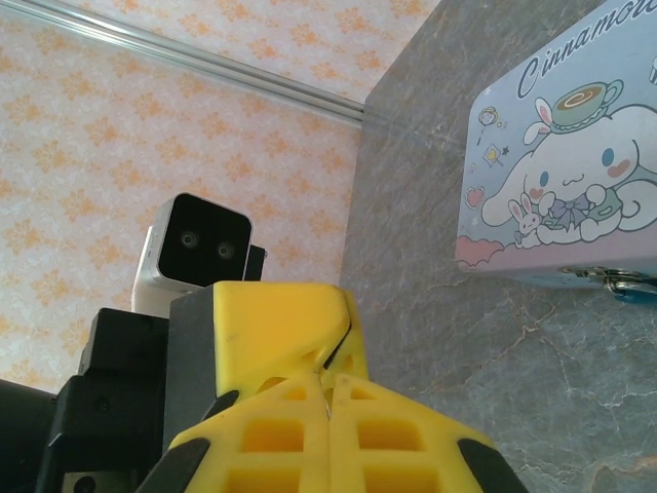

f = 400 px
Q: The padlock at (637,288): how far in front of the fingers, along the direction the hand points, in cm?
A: 9.0 centimeters
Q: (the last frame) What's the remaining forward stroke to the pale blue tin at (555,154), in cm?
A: 13.4 centimeters
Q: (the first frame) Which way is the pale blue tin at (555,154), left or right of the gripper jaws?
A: right
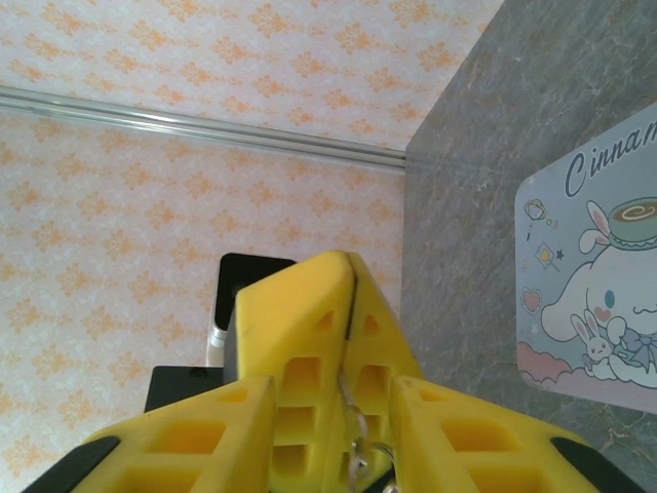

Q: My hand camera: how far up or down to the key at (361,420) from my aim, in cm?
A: 0.7 centimeters down
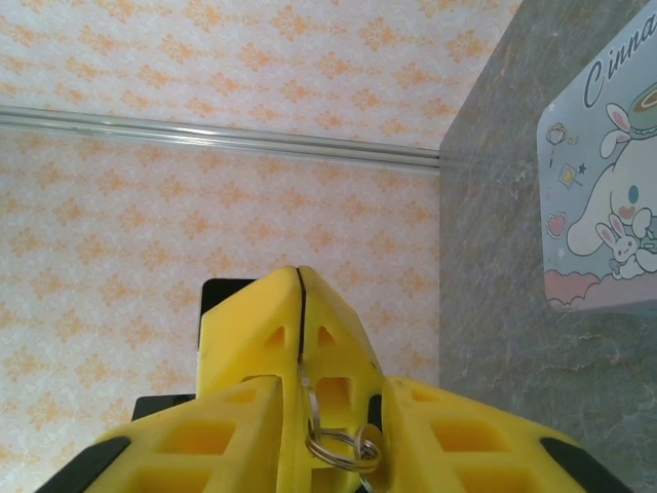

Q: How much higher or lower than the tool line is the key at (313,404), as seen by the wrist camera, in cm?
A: 0.5 centimeters down
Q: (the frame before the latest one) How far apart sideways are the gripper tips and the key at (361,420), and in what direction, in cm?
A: 0.6 centimeters to the right
